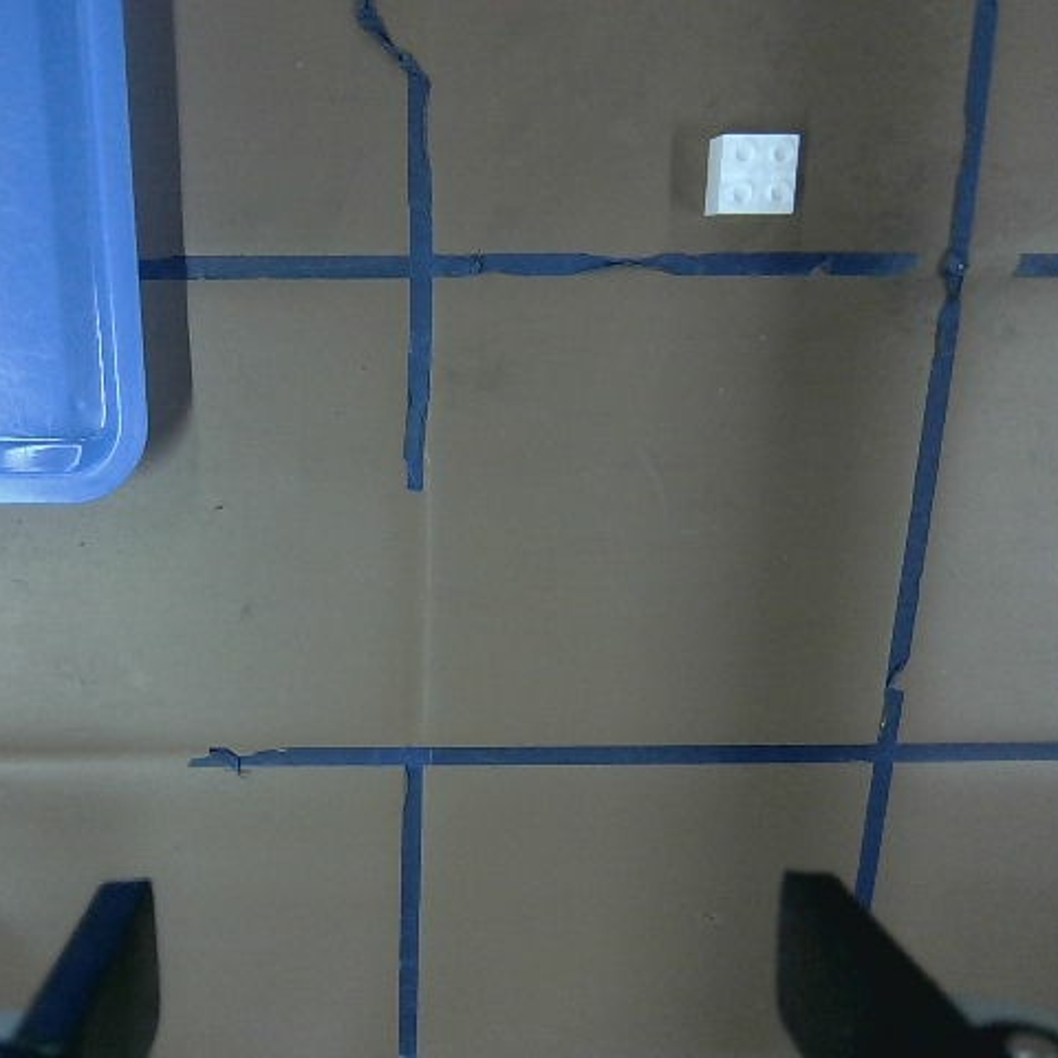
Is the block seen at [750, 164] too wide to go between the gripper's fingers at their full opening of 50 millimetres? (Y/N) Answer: N
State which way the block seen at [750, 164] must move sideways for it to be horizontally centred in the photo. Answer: left
